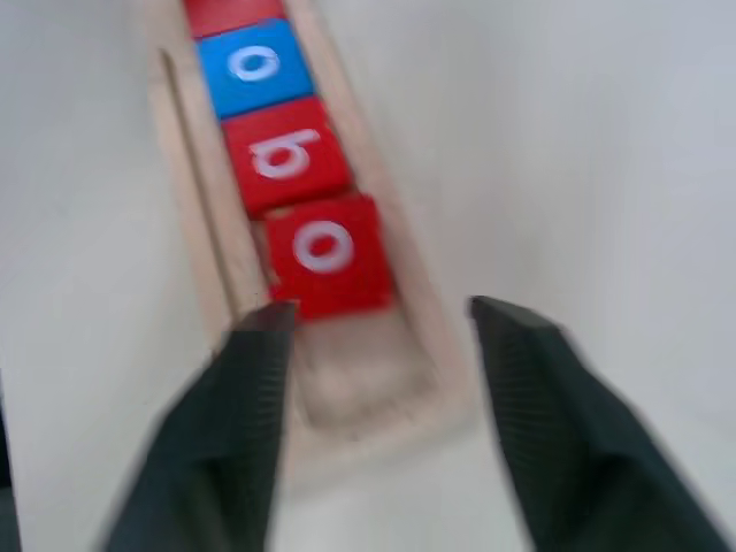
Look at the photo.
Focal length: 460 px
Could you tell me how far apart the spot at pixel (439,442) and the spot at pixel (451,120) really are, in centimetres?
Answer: About 10.3 centimetres
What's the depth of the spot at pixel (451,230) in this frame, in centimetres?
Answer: About 13.8 centimetres
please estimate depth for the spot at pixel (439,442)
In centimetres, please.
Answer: About 11.8 centimetres
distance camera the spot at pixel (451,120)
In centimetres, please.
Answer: About 15.4 centimetres
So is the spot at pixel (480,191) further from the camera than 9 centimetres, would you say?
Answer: Yes
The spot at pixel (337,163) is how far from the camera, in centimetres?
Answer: About 14.0 centimetres
